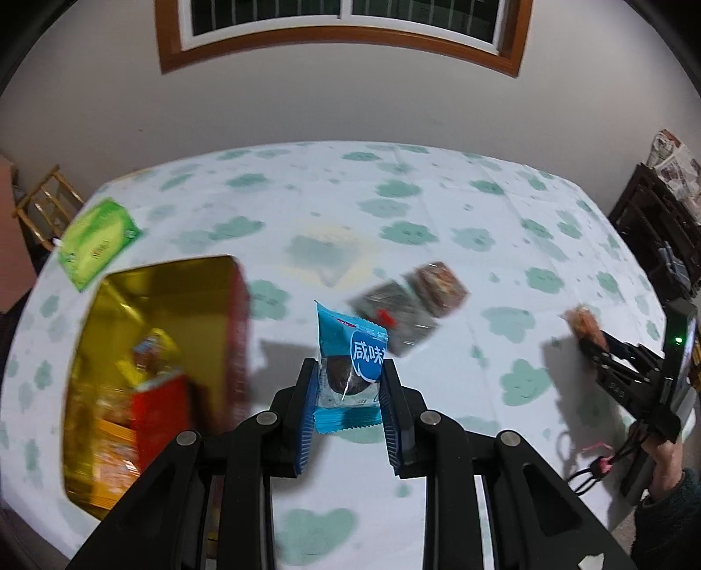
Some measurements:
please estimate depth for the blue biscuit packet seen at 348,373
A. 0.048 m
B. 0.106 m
B.
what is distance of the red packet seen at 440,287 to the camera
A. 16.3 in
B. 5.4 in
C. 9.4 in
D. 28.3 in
C.
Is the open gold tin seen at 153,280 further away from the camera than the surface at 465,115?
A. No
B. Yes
A.
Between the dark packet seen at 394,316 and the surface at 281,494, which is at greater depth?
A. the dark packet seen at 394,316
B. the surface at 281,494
A.
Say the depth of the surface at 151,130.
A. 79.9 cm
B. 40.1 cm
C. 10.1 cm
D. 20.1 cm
A.
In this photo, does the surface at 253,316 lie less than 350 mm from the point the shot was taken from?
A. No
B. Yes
B.
